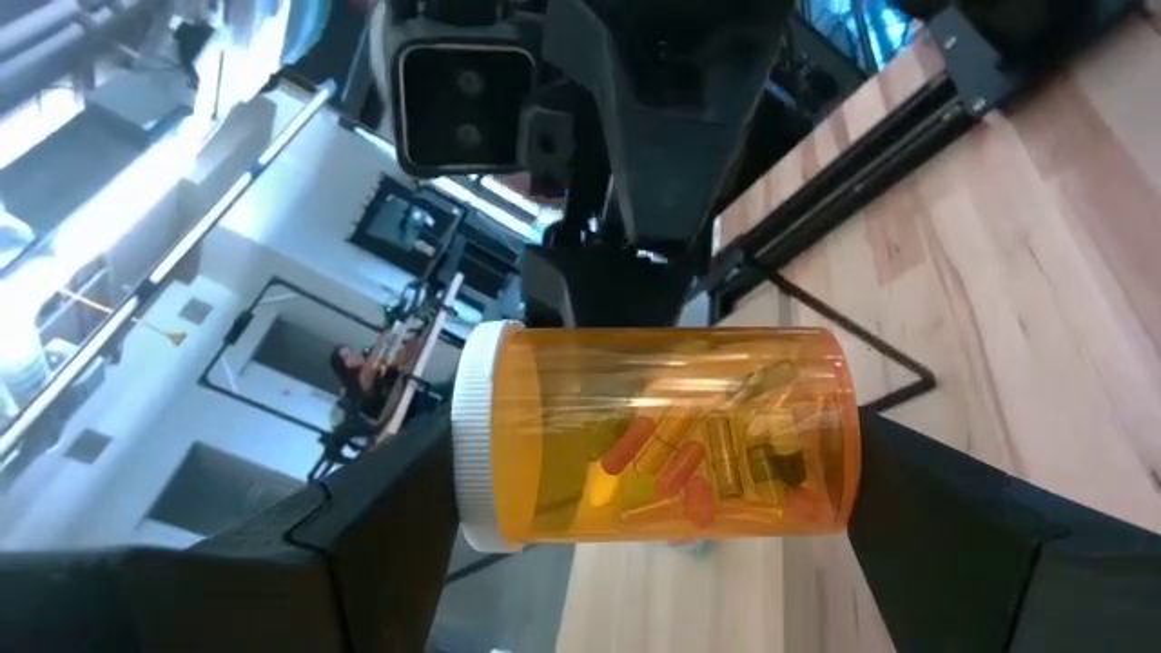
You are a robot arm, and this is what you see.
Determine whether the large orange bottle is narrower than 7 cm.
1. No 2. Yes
2
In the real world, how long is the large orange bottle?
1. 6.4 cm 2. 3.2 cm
1
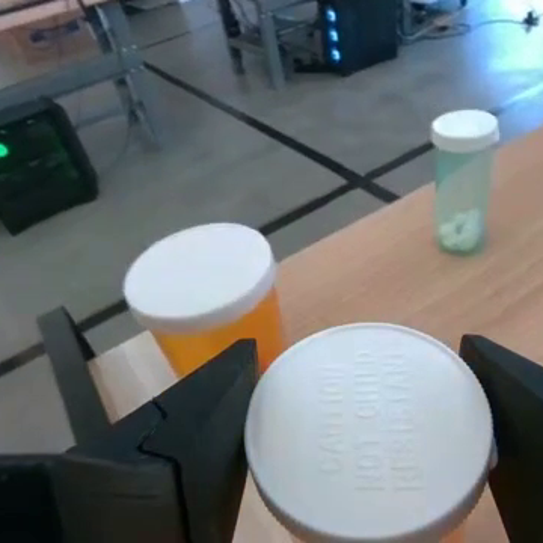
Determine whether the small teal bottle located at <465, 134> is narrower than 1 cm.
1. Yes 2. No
2
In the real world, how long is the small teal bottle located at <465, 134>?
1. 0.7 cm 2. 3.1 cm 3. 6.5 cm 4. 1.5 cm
3
